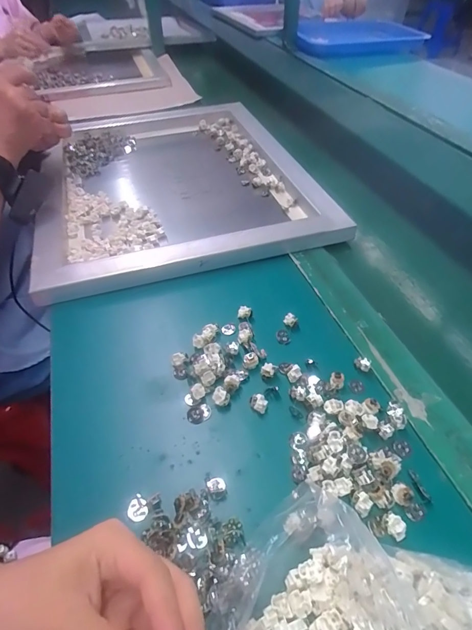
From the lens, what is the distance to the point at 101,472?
1.050 feet

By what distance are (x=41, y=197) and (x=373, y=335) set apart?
47.2 centimetres

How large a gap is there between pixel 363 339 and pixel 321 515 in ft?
0.634

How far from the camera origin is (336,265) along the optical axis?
50.9 centimetres

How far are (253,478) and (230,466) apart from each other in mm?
21

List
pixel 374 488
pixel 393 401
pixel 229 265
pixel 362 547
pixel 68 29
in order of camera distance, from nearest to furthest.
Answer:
pixel 362 547 < pixel 374 488 < pixel 393 401 < pixel 229 265 < pixel 68 29

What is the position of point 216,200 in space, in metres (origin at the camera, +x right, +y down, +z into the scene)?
(-0.032, -0.184, 0.624)

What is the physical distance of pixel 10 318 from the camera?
0.597 metres

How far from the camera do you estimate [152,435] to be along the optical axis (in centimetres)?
34.2

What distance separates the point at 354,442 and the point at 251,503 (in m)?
0.098

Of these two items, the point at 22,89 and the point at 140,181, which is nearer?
the point at 22,89

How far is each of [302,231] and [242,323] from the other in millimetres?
172

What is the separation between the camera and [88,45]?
1283 millimetres

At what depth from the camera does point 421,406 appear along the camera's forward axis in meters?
0.356

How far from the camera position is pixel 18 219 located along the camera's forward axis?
516 millimetres

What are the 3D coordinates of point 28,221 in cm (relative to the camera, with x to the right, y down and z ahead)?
(-28.3, -12.8, 52.8)

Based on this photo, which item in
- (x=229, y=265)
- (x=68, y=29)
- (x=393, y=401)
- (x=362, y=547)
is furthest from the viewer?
(x=68, y=29)

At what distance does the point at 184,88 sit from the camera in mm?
1030

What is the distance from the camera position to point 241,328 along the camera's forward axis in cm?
42.2

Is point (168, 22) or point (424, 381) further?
point (168, 22)

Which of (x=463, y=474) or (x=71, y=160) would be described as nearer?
(x=463, y=474)

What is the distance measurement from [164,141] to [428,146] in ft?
1.715

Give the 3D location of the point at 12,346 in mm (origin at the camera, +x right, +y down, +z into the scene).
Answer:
(-347, 49, 600)
